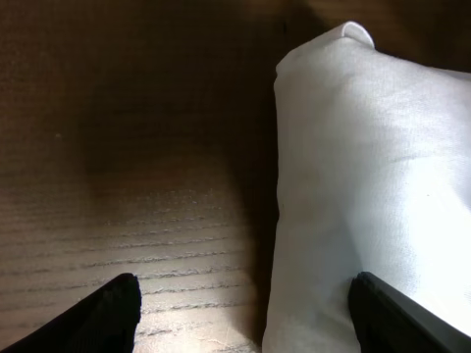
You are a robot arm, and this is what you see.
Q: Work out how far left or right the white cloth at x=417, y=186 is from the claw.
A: 6.0 centimetres right
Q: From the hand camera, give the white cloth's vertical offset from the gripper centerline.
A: 2.1 centimetres up
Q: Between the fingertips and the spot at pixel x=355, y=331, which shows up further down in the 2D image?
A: the spot at pixel x=355, y=331
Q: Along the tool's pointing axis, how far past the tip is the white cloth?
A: 2.7 centimetres
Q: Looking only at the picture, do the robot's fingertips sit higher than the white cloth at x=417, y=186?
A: no
